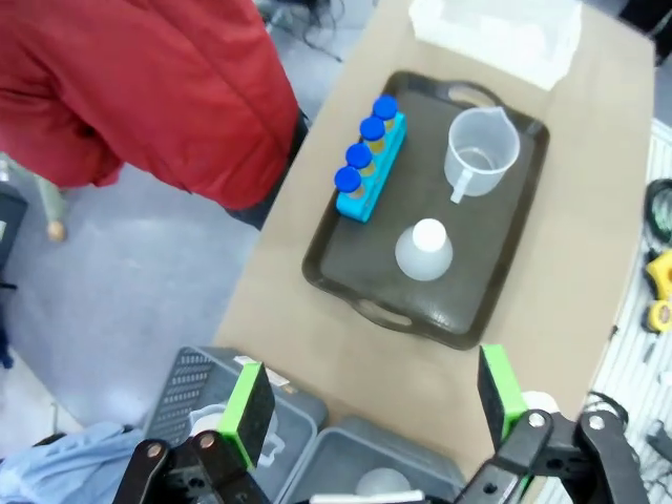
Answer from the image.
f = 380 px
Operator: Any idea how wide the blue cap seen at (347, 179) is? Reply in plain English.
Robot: 1.3 inches, roughly.
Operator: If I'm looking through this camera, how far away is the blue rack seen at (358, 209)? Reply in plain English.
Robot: About 21.3 inches from the camera.
